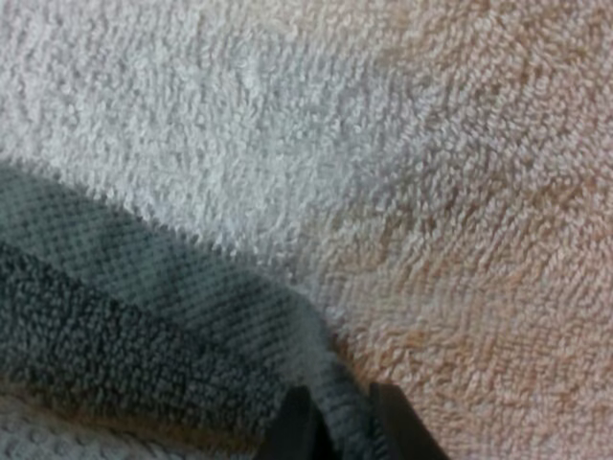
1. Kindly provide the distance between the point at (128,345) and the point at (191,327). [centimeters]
About 1.5 cm apart.
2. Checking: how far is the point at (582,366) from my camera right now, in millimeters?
That's 138 mm.
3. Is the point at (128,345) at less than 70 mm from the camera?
No
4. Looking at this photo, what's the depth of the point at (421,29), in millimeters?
The depth is 122 mm.
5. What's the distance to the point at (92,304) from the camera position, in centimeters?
Roughly 13.2 cm.
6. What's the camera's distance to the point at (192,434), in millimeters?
The point at (192,434) sits about 137 mm away.
